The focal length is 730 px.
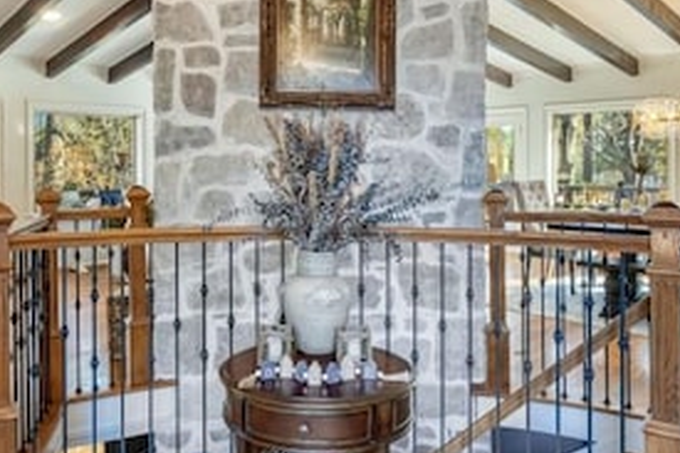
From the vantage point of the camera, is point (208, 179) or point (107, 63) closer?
point (208, 179)

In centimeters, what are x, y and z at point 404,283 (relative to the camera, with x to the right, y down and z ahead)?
(34, 29, 401)

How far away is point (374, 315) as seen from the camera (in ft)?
13.3

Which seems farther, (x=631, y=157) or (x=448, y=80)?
(x=631, y=157)

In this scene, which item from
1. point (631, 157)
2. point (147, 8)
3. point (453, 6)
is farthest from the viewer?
point (631, 157)

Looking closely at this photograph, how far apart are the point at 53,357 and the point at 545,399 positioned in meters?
2.78

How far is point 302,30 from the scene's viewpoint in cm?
382

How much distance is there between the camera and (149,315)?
3776 millimetres

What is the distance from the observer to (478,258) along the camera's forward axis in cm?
472

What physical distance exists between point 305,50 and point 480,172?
1.14 metres

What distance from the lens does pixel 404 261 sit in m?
3.99

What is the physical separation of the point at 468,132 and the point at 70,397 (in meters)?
2.56

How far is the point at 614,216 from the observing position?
4.06 meters

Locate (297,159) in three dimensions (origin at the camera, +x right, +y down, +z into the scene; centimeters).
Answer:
(-15, -23, 245)

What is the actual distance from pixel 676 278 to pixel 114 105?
832 centimetres

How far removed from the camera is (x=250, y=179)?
3912 millimetres

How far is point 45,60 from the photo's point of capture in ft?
28.2

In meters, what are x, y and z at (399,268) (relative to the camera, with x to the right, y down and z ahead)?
(0.31, 0.21, 4.00)

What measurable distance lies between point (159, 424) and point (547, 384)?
7.33ft

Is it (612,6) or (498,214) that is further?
(612,6)

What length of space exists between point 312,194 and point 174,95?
176 cm

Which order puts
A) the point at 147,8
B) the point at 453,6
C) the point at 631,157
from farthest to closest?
1. the point at 631,157
2. the point at 147,8
3. the point at 453,6

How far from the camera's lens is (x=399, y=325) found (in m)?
4.05
